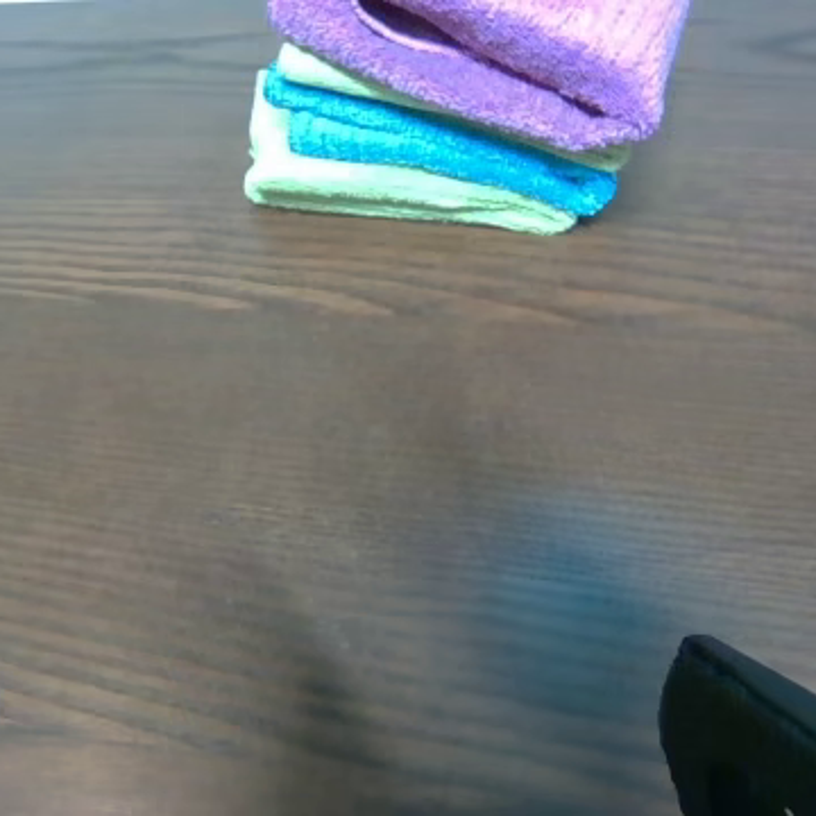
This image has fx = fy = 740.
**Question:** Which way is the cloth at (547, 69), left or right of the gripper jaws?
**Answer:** right

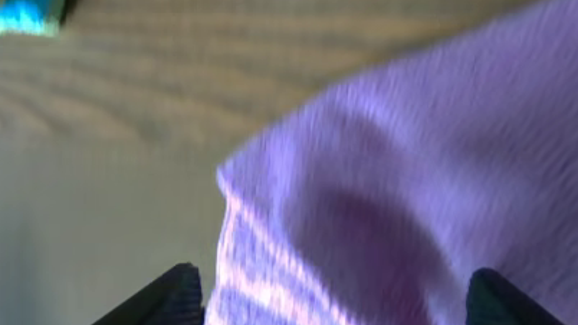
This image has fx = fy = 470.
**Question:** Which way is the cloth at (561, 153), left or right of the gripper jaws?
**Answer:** right

